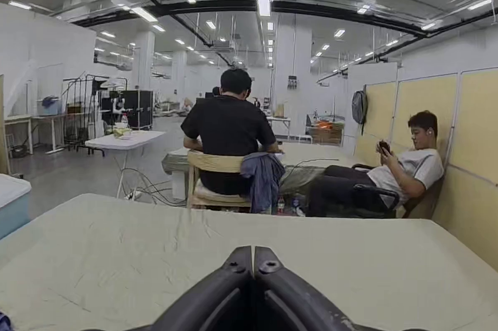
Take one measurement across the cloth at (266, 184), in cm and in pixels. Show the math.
Physical size ≈ 33.3 cm
Opposite edges: (257, 152), (272, 206)
Size in pixels = sqrt((272 - 257)^2 + (206 - 152)^2) = 56 px
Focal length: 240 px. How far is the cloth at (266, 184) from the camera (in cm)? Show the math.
Depth = focal length * physical size / size in pixels = 240 * 33.3 / 56 = 142.7 cm
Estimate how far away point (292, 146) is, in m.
2.980
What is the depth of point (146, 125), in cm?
675.7
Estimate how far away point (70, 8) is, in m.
5.375
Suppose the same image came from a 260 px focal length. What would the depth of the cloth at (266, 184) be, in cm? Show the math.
Depth = focal length * physical size / size in pixels = 260 * 33.3 / 56 = 154.6 cm
